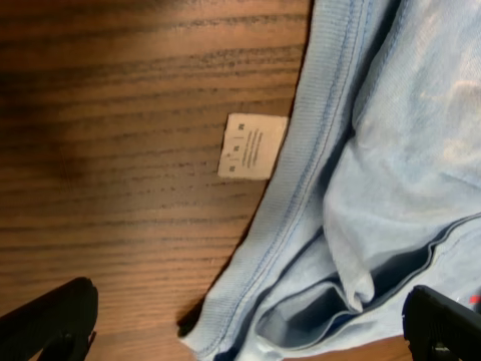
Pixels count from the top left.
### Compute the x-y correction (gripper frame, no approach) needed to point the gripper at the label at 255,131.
Right 0.2 cm, up 3.5 cm.

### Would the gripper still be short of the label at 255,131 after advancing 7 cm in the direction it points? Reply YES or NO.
NO.

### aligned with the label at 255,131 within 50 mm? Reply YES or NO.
YES.

